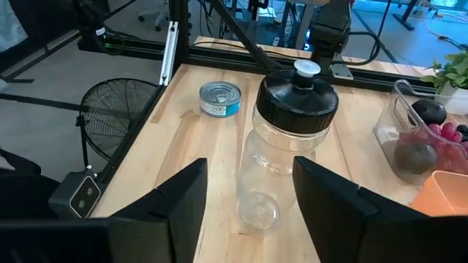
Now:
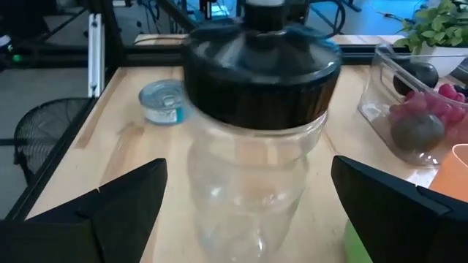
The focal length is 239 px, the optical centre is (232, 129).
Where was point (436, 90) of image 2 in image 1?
[440, 126]
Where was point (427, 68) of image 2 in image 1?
[438, 107]
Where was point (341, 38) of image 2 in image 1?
[377, 64]
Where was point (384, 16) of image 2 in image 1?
[438, 38]
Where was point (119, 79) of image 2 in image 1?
[182, 73]
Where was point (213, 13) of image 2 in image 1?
[261, 14]
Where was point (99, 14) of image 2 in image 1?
[176, 22]
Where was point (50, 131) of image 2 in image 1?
[108, 104]
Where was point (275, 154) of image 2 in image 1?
[295, 145]
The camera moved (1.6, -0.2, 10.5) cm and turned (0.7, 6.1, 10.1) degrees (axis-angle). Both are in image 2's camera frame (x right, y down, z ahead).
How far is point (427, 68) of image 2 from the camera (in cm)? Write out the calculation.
Match in image 1: (438, 107)
Lens distortion: small
Without the rotation = (438, 107) rotated by (-0.7, -6.1, -10.1) degrees = (391, 81)
Disparity in x = 391 - 427 = -36 px
Pixels from centre = 391 - 232 = 159 px
Depth = (focal length × move right - pixels from centre × move ahead) / disparity = (239 × 1.6 - 159 × 10.5) / (-36) = (382.4 - 1669.5) / (-36) = -1287.1 / (-36) = 35.8 cm
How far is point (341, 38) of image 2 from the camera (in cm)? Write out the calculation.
Match in image 1: (377, 64)
Lens distortion: small
Without the rotation = (377, 64) rotated by (-0.7, -6.1, -10.1) degrees = (332, 50)
Disparity in y = 50 - 38 = 12 px
Pixels from centre = 50 - 129 = -79 px
Depth = (focal length × move down - pixels from centre × move ahead) / disparity = (239 × (-0.2) - (-79) × 10.5) / 12 = (-47.8 - (-829.5)) / 12 = 781.7 / 12 = 65.1 cm
